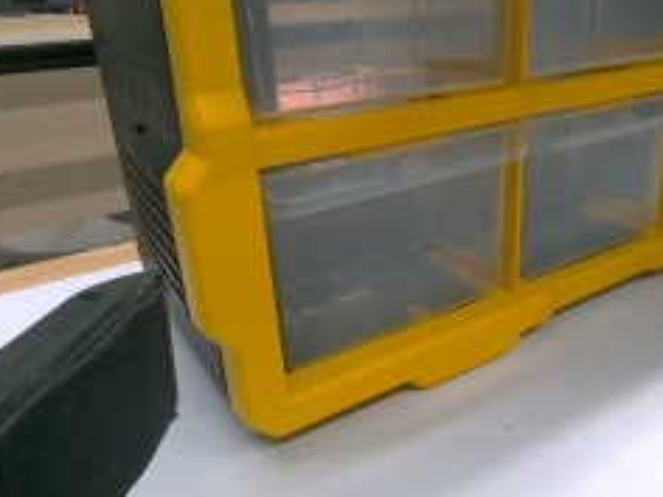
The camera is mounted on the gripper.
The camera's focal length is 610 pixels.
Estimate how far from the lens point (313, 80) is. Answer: 20.0 cm
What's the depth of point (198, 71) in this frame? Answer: 17.5 cm
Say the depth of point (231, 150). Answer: 18.3 cm
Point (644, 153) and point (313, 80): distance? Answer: 20.2 cm
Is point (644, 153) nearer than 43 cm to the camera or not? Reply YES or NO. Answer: YES
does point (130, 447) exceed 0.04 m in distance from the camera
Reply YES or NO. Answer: YES
